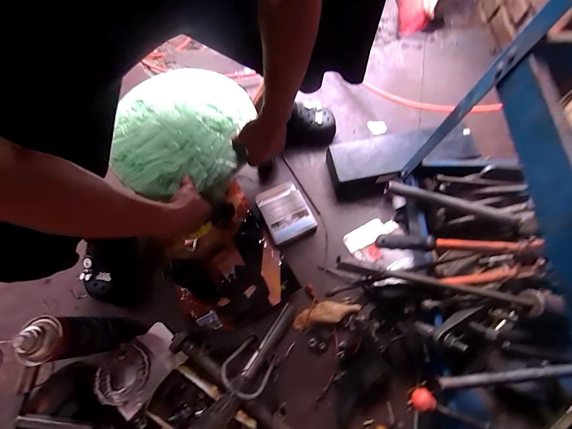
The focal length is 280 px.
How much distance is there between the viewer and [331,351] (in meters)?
0.573

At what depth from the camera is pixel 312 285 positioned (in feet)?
1.998

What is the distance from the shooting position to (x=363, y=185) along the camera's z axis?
0.720 meters

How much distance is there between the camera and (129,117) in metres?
0.584

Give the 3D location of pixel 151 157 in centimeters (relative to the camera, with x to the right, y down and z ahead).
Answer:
(-27.1, -11.5, 55.7)

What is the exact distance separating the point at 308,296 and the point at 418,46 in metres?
0.886

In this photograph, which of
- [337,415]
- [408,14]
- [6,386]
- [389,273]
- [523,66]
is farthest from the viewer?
[408,14]

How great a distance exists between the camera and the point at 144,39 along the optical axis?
0.426 meters

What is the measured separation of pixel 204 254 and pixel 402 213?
48.8 centimetres

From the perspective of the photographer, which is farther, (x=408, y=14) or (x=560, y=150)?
(x=408, y=14)

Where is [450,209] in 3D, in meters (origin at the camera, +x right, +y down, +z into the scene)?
(0.335, -0.010, 0.561)

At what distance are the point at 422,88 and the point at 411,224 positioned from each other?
46.3 centimetres

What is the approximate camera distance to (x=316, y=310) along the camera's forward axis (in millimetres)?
606

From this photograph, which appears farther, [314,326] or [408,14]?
[408,14]

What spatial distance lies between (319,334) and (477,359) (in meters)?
0.293

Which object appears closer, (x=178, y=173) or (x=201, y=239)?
(x=178, y=173)

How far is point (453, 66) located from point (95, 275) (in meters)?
1.131

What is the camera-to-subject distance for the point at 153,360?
0.559m

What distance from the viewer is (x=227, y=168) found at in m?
0.538

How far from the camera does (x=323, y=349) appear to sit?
1.898 ft

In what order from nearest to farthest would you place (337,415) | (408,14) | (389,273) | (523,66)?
(523,66) < (389,273) < (337,415) < (408,14)

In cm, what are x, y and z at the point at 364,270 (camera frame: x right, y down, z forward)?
(12.6, 9.1, 44.5)

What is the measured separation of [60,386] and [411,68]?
116.3 centimetres
